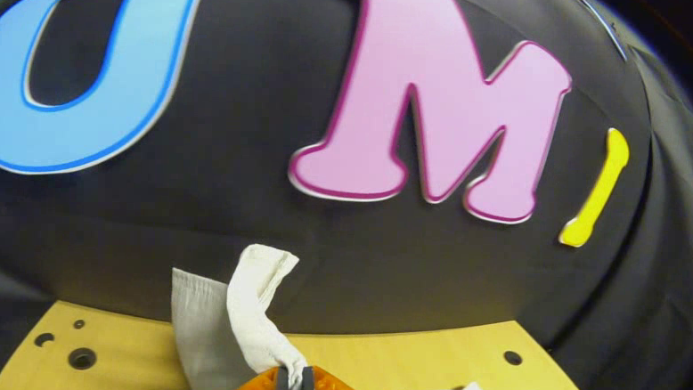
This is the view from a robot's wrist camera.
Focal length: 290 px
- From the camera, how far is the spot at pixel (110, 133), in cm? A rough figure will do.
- 18 cm
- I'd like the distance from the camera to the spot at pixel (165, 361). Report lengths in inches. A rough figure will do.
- 11 in
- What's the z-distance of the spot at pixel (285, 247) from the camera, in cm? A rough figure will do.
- 30 cm
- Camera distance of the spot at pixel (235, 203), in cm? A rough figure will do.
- 26 cm
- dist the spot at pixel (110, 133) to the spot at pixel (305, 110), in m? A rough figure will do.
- 0.17 m
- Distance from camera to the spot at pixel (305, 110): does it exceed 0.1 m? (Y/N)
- Y
